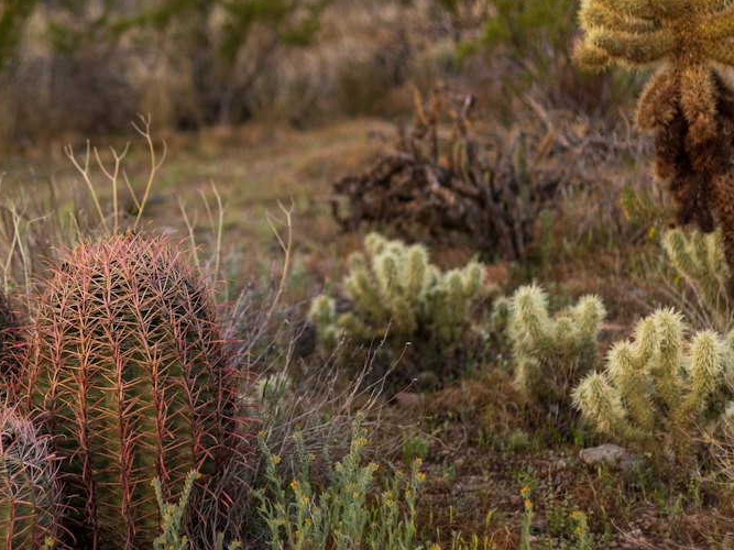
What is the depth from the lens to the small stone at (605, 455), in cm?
472.7
